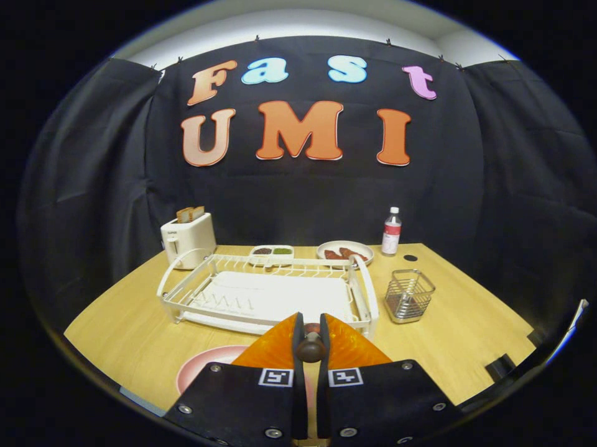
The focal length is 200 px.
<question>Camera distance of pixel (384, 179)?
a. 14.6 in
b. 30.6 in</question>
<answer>b.</answer>
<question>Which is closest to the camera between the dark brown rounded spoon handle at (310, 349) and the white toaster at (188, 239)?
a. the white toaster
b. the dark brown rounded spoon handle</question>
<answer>b.</answer>
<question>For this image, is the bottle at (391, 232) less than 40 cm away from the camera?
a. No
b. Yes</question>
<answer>a.</answer>
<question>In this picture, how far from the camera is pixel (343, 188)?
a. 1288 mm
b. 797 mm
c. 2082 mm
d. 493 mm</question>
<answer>b.</answer>
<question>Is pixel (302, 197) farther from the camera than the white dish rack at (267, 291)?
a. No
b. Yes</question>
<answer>b.</answer>
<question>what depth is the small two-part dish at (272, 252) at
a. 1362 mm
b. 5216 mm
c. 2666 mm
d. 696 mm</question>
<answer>d.</answer>
